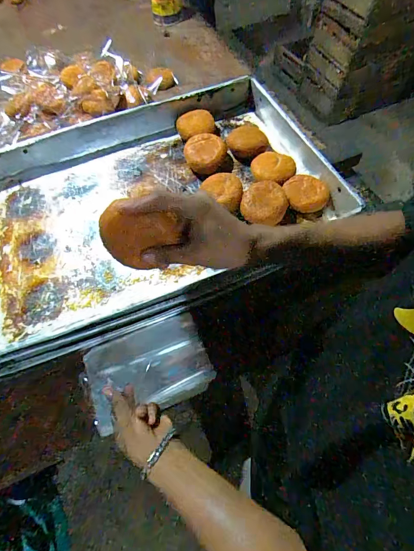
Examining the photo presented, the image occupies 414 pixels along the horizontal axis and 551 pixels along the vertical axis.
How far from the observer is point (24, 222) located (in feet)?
1.928

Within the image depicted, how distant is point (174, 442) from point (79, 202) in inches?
17.93

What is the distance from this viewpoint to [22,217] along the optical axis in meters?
0.595

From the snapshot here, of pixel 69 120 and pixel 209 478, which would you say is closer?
pixel 209 478

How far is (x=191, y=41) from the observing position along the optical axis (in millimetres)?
1117

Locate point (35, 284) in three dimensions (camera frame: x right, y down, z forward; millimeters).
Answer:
(-288, 14, 531)

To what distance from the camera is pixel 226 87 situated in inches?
26.17

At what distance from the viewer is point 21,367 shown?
468mm

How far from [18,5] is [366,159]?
1.627m

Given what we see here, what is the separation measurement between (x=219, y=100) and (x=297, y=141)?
194mm

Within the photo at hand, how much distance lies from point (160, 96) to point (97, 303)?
0.757m

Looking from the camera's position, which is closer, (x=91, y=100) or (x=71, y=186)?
(x=71, y=186)

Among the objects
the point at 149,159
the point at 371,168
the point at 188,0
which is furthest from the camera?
the point at 188,0

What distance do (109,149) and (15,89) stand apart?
0.485m

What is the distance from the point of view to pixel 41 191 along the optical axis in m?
0.627

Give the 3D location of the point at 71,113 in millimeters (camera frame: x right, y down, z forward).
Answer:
(-367, -441, 830)

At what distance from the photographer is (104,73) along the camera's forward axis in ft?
2.973

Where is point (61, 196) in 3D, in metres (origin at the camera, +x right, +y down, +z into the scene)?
(-0.289, -0.158, 0.618)

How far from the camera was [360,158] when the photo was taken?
758 mm

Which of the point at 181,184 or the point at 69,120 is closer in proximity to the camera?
the point at 181,184

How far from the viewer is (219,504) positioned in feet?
1.250

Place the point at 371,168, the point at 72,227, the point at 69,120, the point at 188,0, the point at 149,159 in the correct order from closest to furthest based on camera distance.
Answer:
the point at 72,227 < the point at 149,159 < the point at 371,168 < the point at 69,120 < the point at 188,0

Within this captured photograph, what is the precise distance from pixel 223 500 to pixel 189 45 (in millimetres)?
1336
